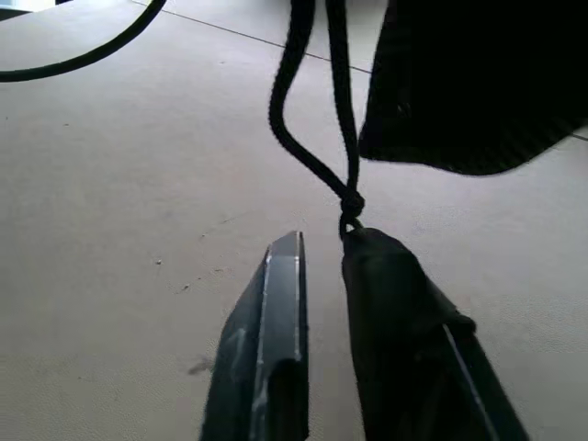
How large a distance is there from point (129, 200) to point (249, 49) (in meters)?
0.195

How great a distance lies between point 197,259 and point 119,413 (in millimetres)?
63

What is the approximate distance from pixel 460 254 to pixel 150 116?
211 millimetres

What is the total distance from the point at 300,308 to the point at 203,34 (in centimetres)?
35.6

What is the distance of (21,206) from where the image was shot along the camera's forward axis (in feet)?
0.629

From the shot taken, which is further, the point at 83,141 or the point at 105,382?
the point at 83,141

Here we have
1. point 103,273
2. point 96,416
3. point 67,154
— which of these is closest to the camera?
point 96,416

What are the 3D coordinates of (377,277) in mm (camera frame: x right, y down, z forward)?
(17, 11, 70)

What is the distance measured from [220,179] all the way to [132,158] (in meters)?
0.063

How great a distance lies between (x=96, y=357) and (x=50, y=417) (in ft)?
0.068

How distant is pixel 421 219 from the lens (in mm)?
158

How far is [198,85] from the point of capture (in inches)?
10.70

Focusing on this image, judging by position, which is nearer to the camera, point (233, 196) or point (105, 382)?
point (105, 382)

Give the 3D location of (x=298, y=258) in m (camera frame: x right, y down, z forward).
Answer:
(0.002, 0.008, 0.078)

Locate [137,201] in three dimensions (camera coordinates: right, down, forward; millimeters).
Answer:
(-79, -10, 187)

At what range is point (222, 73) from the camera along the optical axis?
0.928 ft

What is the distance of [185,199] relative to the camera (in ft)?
0.604

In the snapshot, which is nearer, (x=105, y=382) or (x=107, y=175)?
(x=105, y=382)

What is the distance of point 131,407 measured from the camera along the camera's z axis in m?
0.114

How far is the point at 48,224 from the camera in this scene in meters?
0.180

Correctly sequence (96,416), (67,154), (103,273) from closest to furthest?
1. (96,416)
2. (103,273)
3. (67,154)

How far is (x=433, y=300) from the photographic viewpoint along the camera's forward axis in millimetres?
66

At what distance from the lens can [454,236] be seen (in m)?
0.151
